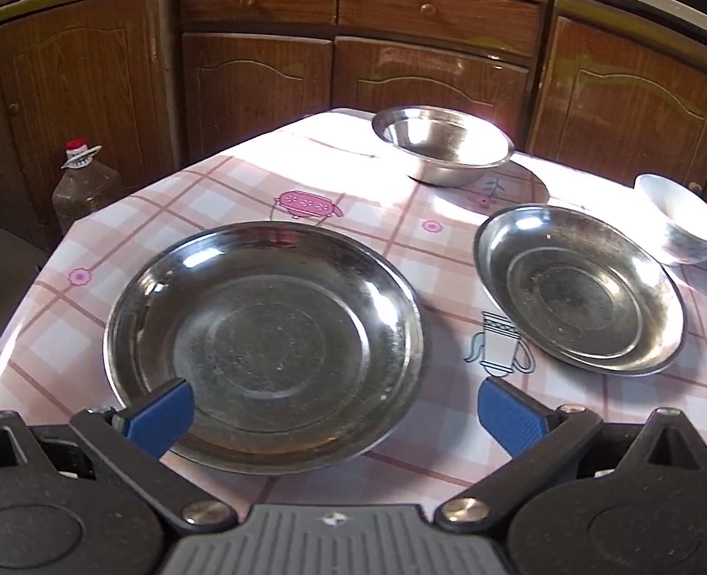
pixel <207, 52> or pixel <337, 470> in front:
Pixel <337, 470>.
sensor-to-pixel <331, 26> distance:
28.7 in.
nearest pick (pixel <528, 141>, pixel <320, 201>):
Pixel <320, 201>.
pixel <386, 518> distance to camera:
2.4 in.
